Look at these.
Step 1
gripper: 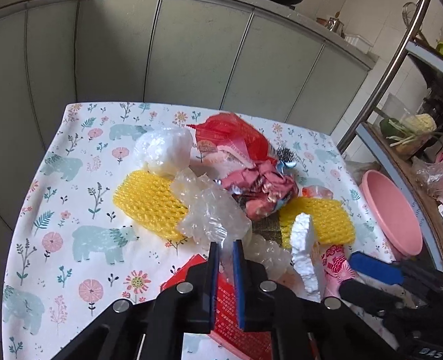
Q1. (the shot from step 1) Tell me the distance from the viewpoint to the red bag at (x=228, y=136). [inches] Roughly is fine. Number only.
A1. 8

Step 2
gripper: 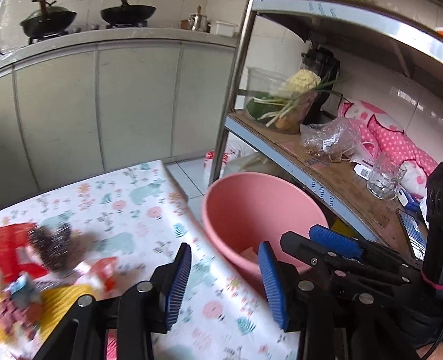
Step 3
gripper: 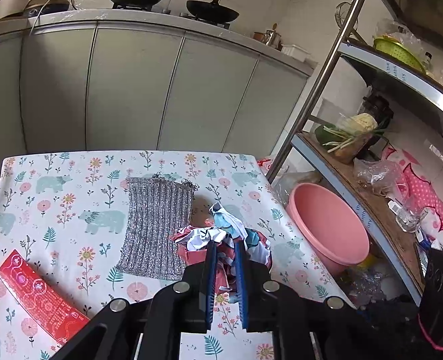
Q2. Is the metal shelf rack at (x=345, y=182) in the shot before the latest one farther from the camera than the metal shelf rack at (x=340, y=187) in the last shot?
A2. Nope

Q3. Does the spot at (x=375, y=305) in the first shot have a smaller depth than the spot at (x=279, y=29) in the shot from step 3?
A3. Yep

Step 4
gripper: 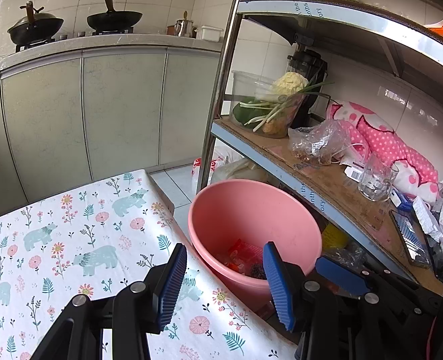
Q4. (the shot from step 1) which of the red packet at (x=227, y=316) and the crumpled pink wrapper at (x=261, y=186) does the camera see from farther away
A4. crumpled pink wrapper

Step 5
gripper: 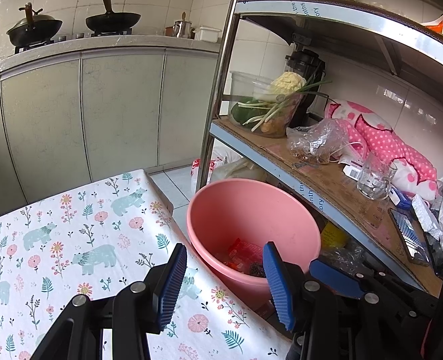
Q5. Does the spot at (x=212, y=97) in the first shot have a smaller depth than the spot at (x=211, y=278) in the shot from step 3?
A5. Nope

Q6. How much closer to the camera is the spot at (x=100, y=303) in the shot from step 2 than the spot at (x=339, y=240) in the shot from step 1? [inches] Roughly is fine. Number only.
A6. 4

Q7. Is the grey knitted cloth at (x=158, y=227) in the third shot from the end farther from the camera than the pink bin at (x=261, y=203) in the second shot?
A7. Nope

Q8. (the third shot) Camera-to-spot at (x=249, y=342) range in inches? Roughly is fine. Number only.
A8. 7

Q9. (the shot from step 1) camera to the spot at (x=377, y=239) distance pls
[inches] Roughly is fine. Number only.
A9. 10

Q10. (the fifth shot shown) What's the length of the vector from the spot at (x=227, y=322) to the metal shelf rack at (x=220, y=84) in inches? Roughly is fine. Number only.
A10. 23

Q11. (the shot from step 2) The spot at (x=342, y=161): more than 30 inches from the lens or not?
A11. Nope

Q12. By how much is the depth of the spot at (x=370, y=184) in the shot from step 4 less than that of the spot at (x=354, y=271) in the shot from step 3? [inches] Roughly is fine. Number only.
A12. 9

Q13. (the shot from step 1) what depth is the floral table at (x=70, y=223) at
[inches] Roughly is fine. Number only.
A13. 6

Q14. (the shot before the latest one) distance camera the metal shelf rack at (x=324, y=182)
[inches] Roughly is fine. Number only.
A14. 16

